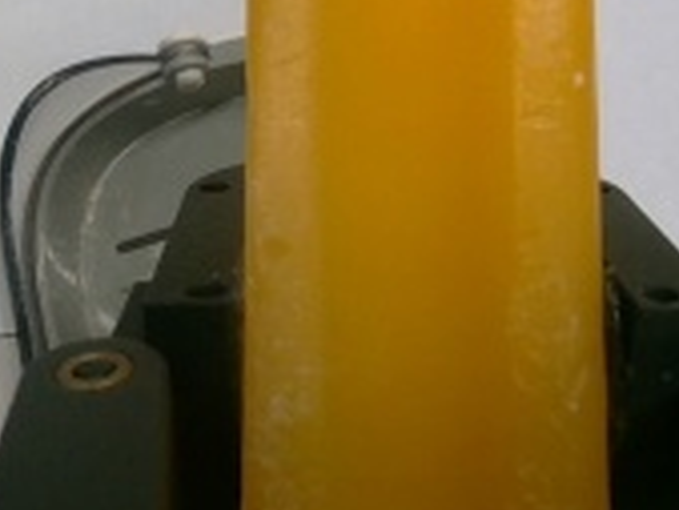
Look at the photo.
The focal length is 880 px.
### Depth to the spot at x=154, y=174, please.
17.6 cm.

### Work out how far the spot at x=672, y=66 is from the camera's viewpoint.
23.8 cm.

### Camera-to-spot at x=644, y=2 range?
24.3 cm.

### What's the range from the camera to the spot at x=616, y=178?
22.5 cm.

### From this vantage point, how far off is the spot at x=624, y=98?
23.3 cm.

